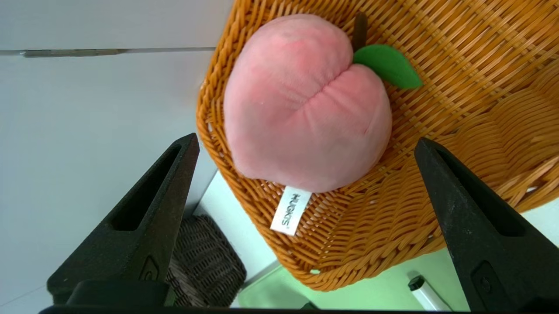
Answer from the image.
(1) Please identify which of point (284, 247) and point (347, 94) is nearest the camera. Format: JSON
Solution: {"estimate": "point (347, 94)"}
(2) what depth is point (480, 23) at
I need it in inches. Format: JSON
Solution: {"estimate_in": 6.8}
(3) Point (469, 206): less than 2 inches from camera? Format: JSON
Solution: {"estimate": false}
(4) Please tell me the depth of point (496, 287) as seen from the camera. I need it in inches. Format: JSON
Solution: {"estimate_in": 2.7}
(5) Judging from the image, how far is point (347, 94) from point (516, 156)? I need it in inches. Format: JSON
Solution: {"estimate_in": 3.4}
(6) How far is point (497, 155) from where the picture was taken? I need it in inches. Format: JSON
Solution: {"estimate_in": 5.7}
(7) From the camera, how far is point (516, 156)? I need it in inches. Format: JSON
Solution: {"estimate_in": 5.2}
